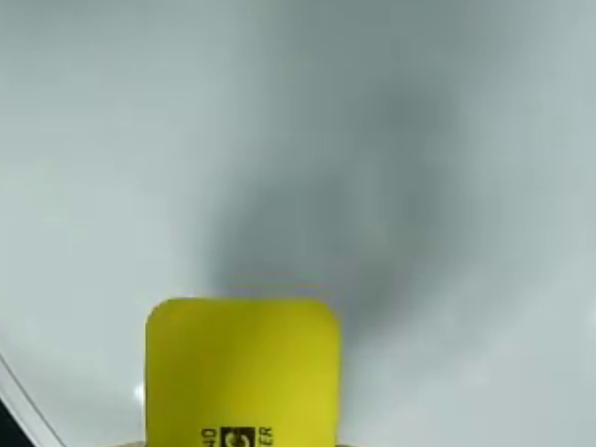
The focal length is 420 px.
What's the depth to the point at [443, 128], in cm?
~17.7cm
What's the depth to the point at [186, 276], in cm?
~17.0cm
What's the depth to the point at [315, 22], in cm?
~17.5cm
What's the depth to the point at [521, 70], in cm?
~18.0cm
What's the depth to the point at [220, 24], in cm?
~17.3cm
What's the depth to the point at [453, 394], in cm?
~17.5cm
